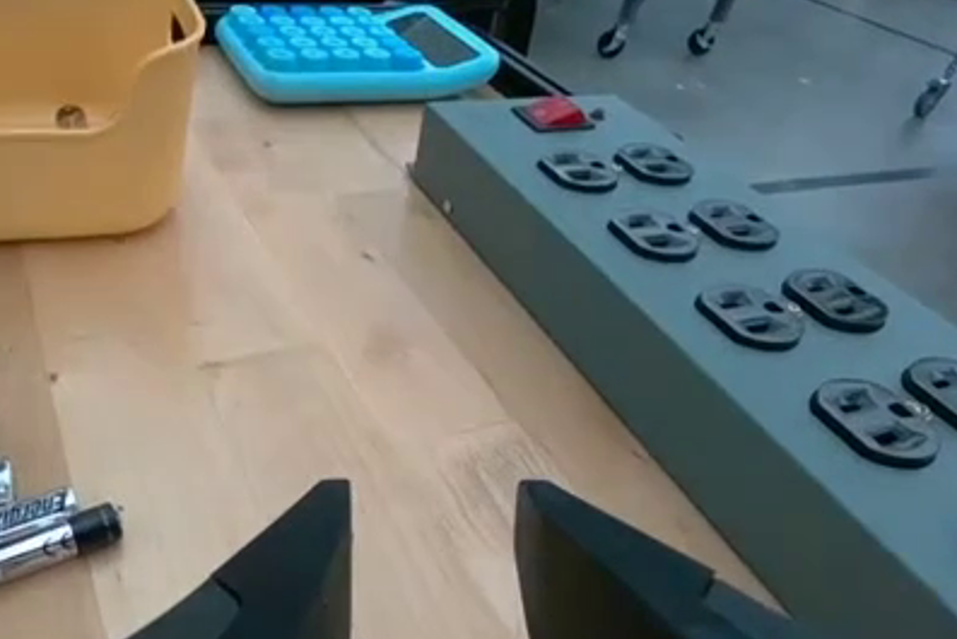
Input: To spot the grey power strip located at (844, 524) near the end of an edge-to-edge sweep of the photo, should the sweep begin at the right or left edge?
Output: Left
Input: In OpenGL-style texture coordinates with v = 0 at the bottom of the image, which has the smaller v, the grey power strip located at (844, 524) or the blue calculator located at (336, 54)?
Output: The grey power strip
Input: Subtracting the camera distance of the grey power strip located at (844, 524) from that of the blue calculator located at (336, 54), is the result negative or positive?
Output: Positive
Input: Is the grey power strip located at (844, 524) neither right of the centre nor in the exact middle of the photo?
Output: No
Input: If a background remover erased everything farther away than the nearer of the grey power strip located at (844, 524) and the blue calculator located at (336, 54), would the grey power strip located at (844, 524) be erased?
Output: No
